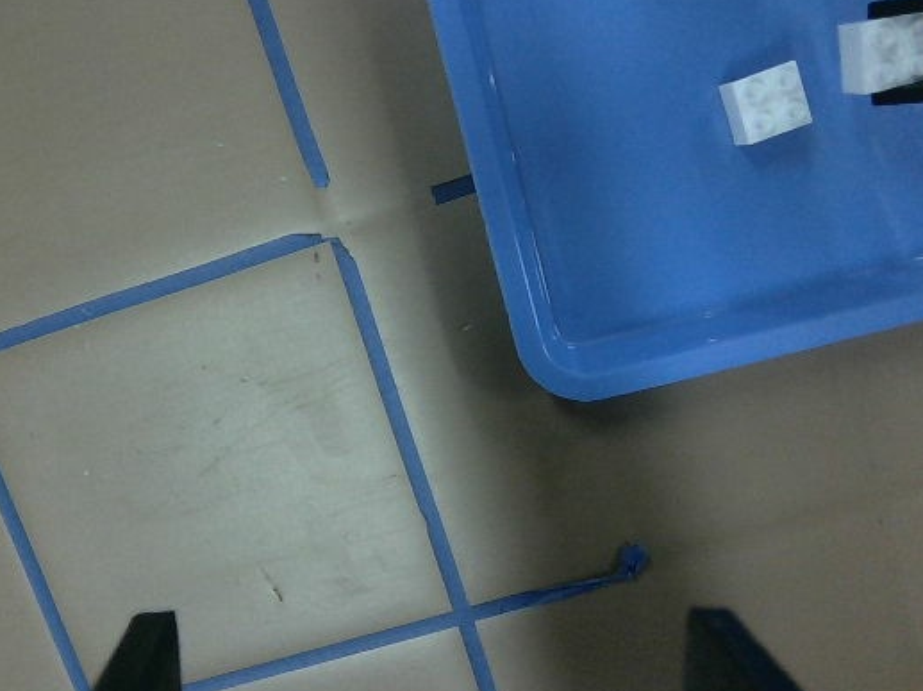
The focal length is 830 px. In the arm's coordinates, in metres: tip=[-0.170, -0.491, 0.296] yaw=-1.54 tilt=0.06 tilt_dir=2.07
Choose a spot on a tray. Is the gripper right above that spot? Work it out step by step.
Tray: at (636, 247)
Spot straight below the gripper: (428, 346)
Gap right in the image ≈ 0.113 m
Gap up in the image ≈ 0.054 m
Image right, in the arm's axes = (cos(yaw), sin(yaw)) = (cos(-1.54), sin(-1.54)) = (0.031, -1.000)
Image up, in the arm's axes = (-sin(yaw), cos(yaw)) = (1.000, 0.031)
Move = gap right × image right + gap up × image up = 0.113 × (0.031, -1.000) + 0.054 × (1.000, 0.031) = (0.058, -0.111) m
Target = tip + move = (-0.170, -0.491) + (0.058, -0.111) = (-0.112, -0.602) m
Distance to move = √(0.058² + (-0.111)²) = 0.125 m
Lined up (within 0.02 m)? 0.125 ≥ 0.02, so no
